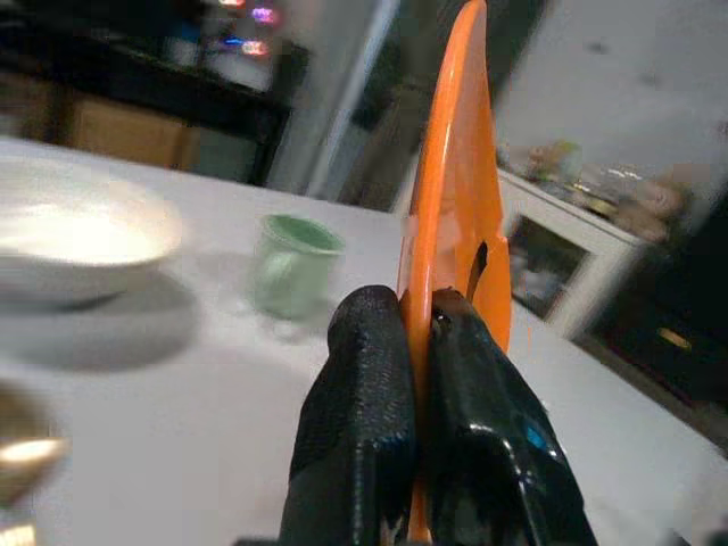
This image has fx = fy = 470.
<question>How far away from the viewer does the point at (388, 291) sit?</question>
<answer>82 millimeters</answer>
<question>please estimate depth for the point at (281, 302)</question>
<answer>460 millimeters</answer>
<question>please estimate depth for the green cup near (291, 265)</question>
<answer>440 millimeters</answer>
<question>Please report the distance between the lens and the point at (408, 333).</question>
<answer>76 millimeters</answer>
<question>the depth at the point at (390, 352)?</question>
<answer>68 millimeters</answer>
